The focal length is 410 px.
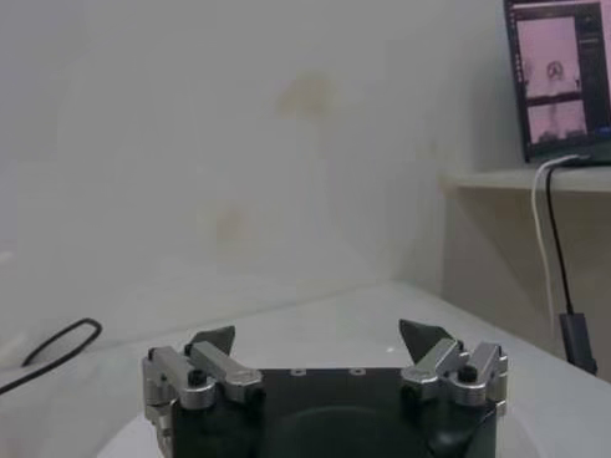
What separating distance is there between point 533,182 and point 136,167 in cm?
55.0

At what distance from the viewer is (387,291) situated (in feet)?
2.209

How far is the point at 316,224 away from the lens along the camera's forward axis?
0.676 metres

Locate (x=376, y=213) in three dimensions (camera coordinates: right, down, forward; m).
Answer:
(0.121, -0.026, 0.706)

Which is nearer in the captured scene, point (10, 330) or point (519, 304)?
point (10, 330)

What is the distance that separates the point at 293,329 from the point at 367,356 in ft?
0.458

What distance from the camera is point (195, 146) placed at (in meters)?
0.606

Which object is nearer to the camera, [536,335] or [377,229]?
[377,229]

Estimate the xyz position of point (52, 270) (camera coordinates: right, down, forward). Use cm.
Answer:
(-36.0, 5.9, 57.2)

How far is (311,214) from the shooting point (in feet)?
2.204

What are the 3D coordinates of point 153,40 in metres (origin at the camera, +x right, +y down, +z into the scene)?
(-0.213, -0.264, 0.573)

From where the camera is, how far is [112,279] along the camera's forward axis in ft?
1.954

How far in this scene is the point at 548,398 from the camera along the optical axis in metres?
0.339

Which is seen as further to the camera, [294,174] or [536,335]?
[536,335]

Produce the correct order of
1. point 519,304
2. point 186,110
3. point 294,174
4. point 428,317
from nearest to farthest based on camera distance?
point 428,317, point 186,110, point 294,174, point 519,304

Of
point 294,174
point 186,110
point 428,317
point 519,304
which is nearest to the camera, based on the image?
point 428,317

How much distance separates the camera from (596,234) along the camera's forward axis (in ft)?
2.605

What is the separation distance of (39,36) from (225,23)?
0.247 meters

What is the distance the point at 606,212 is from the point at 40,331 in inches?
39.46

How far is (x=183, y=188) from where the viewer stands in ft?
1.995

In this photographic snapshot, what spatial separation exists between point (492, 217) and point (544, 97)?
0.723ft

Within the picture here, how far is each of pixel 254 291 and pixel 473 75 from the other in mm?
536

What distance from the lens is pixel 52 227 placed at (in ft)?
1.858
